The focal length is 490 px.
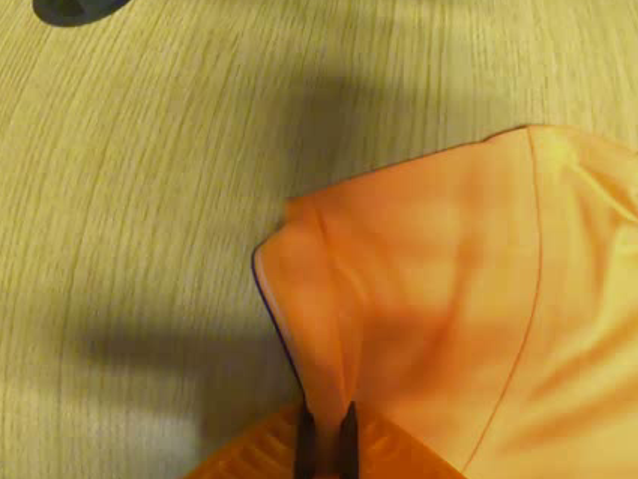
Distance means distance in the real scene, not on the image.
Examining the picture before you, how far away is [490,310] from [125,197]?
0.131 metres

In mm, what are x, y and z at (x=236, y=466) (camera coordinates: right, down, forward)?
(-21, 64, 107)

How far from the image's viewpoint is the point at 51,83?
16.2 centimetres

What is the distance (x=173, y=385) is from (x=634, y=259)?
0.176m

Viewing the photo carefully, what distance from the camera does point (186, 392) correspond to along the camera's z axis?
0.466ft

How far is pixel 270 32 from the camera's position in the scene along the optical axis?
17.1 centimetres

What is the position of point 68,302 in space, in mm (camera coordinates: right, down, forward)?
(-84, 25, 145)

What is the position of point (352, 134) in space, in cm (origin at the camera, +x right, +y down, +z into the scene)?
(1.2, -4.2, 16.4)

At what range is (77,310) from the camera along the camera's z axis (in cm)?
14.5

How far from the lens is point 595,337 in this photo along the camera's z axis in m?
0.152

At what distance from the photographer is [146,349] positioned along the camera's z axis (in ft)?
0.473

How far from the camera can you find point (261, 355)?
14.6 cm

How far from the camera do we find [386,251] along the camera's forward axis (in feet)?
0.510

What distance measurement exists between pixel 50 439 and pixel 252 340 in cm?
8.5

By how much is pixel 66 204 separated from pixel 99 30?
86mm

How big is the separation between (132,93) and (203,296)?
9.0 centimetres

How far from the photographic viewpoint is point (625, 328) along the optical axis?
153 millimetres

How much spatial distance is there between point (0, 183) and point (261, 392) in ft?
0.422
